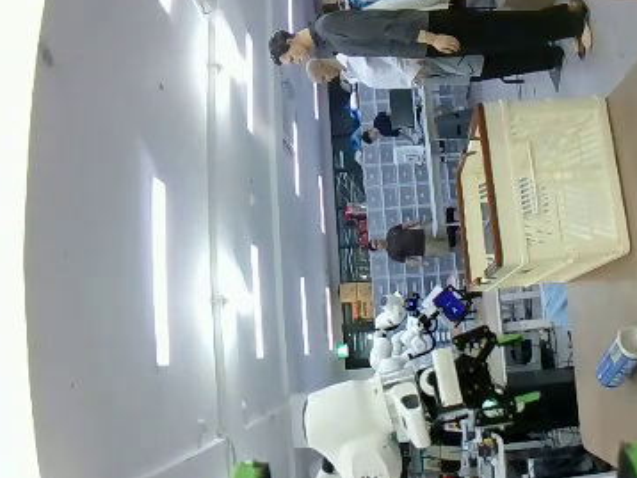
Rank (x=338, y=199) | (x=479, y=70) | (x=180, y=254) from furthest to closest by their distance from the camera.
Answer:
1. (x=338, y=199)
2. (x=180, y=254)
3. (x=479, y=70)

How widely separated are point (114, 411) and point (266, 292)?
268.3 centimetres

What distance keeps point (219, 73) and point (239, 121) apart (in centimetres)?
53.5

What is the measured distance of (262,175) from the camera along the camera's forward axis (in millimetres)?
5603

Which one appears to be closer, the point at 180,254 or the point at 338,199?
the point at 180,254

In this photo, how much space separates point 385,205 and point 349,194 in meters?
0.41

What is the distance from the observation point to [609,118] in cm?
86.7

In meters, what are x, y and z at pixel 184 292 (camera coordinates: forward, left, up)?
(3.703, 0.788, -0.305)

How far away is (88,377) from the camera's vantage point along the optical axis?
257.9 centimetres

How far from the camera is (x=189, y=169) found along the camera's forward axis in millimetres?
3988

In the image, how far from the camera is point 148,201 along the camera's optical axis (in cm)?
337.1

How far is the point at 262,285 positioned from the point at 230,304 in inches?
30.84

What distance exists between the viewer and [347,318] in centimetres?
679.3

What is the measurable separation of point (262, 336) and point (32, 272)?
2950mm

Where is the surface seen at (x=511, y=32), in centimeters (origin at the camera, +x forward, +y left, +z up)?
(285.0, -89.1, 98.8)

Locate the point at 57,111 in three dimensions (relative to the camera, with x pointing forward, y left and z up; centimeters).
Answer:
(254.4, 110.7, 53.9)

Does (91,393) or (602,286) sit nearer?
(602,286)

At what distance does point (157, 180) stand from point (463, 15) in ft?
6.06

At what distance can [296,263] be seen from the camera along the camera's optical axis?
6.03m

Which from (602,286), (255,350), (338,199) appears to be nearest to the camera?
(602,286)

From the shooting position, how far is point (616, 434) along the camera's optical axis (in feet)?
3.08

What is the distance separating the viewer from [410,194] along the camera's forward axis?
6281 mm

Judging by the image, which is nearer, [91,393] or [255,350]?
[91,393]
